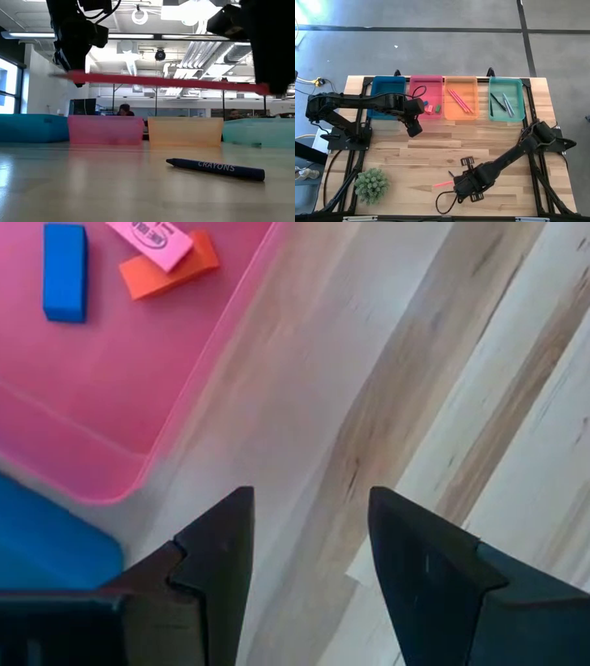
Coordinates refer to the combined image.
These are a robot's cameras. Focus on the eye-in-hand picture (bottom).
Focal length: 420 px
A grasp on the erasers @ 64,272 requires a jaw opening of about 22 millimetres.
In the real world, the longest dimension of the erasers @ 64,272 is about 50 millimetres.
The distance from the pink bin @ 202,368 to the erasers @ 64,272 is 86 millimetres.
